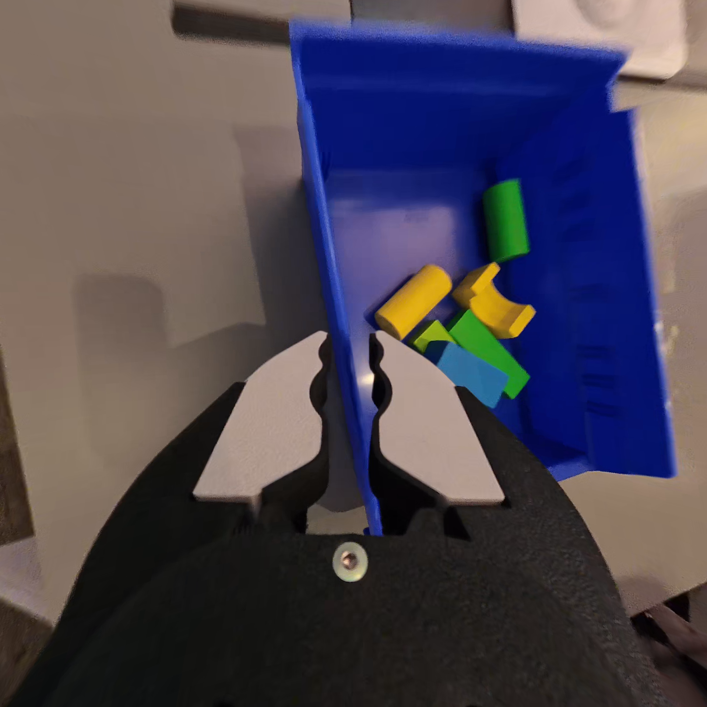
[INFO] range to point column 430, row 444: 3 inches
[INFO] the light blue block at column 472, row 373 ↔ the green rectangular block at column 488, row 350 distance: 2 inches
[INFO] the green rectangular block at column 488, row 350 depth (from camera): 10 inches
